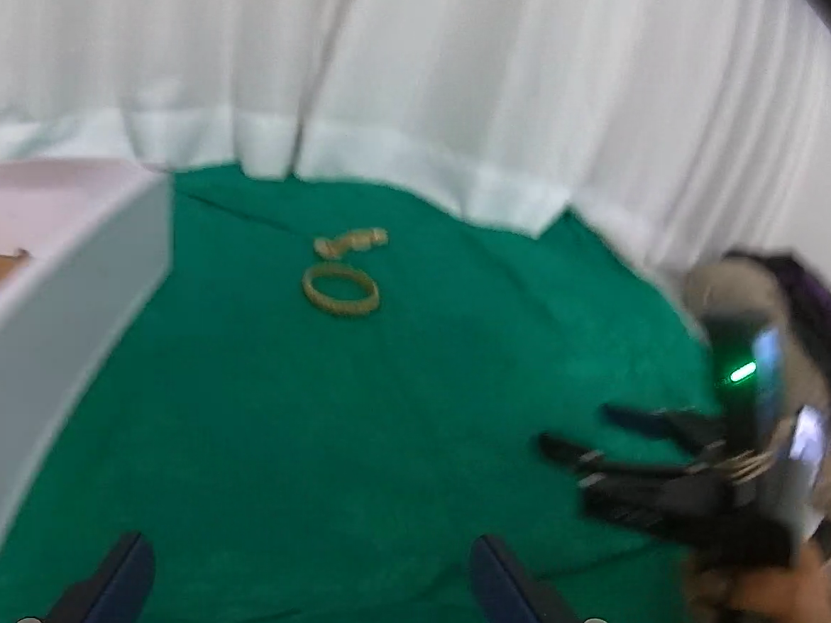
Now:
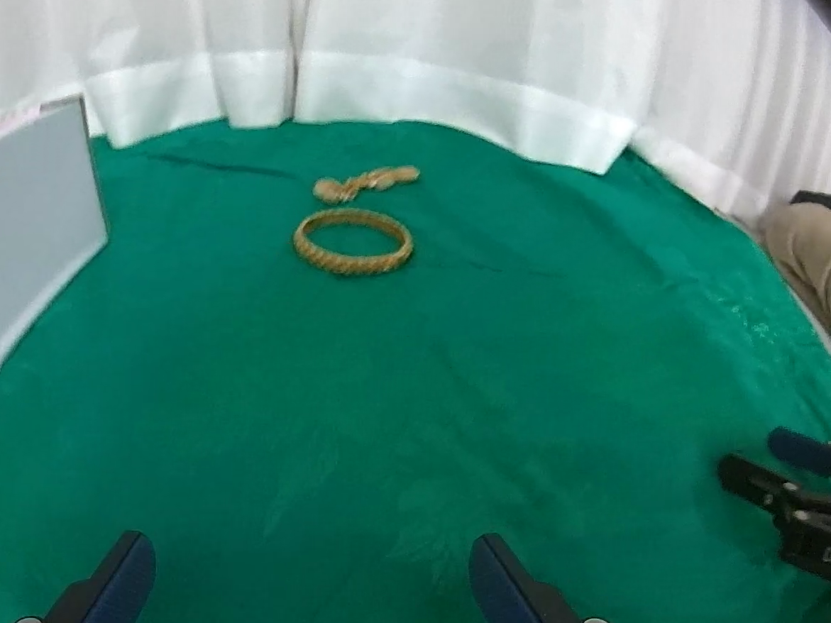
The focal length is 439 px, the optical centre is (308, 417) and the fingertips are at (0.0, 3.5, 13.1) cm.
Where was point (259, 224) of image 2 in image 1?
[275, 269]
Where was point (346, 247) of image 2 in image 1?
[336, 293]
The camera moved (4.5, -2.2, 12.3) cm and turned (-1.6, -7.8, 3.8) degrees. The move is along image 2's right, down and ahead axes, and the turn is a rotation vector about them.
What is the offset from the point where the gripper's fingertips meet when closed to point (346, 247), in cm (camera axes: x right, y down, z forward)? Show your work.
In image 1: (336, 293)
Lens distortion: small
With the camera's turn undone = (336, 293) rotated by (1.6, 7.8, -3.8) degrees = (388, 274)
Parallax in x = 388 - 346 = 42 px
Pixels from centre = 388 - 308 = 80 px
Depth = (focal length · move right - pixels from centre · move ahead) / parallax = (439 · 4.5 - 80 · 12.3) / 42 = (1975.5 - 984) / 42 = 991.5 / 42 = 23.6 cm
Right of the camera ≈ 2.2 cm
Down from the camera ≈ -9.7 cm
From the fingertips = (right, down, depth) - fingertips = (2.2, -9.7, 23.6) - (0.0, 3.5, 13.1) = (2.2, -13.2, 10.5) cm
Is that point where the fingertips would close? no
